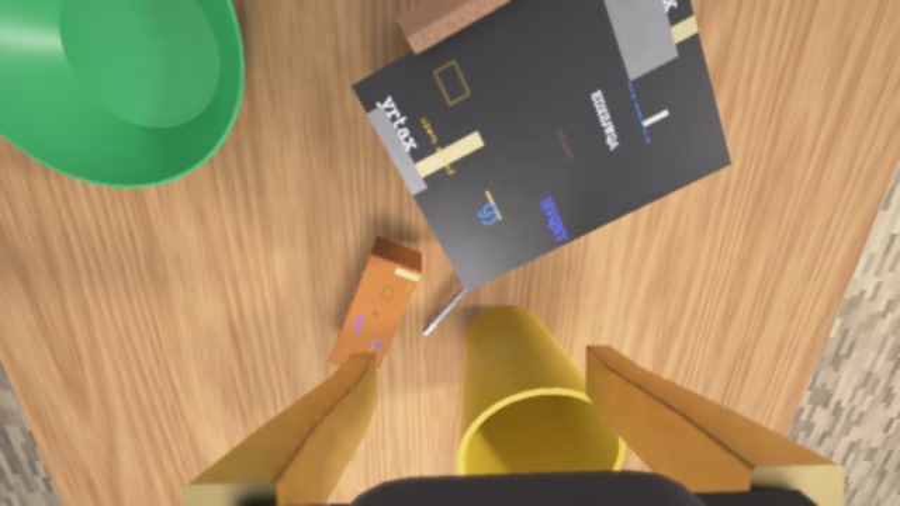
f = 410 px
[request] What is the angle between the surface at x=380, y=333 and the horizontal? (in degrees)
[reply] 0
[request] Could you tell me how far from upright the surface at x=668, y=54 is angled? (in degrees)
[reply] 90
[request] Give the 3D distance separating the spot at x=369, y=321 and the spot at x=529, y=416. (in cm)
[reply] 11
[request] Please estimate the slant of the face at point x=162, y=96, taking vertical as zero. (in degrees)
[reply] 90
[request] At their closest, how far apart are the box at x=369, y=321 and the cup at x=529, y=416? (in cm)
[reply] 4
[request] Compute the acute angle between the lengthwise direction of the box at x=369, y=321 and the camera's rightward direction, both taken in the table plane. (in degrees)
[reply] 67
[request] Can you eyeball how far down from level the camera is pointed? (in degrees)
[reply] 69
